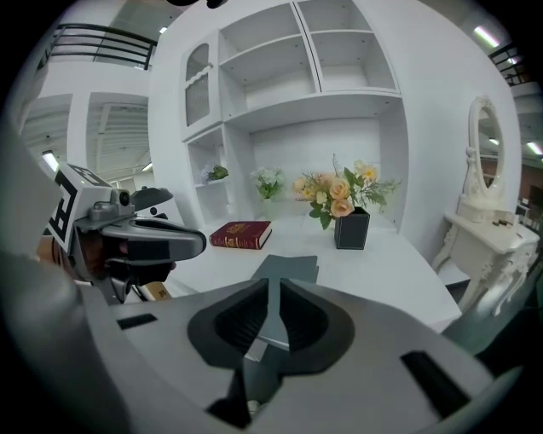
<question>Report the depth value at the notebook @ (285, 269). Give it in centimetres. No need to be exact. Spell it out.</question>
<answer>thirty-two centimetres</answer>
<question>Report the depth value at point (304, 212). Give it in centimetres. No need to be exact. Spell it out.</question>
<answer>seventy-three centimetres</answer>
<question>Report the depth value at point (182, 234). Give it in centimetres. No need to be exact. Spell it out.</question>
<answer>twelve centimetres</answer>
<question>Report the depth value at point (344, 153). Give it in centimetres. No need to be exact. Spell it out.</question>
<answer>fifty-five centimetres</answer>
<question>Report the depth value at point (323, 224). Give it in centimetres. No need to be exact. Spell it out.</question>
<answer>thirty-four centimetres</answer>
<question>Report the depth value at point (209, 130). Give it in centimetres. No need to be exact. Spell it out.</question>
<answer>fifty centimetres</answer>
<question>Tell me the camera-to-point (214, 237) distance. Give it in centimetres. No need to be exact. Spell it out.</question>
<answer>forty-eight centimetres</answer>
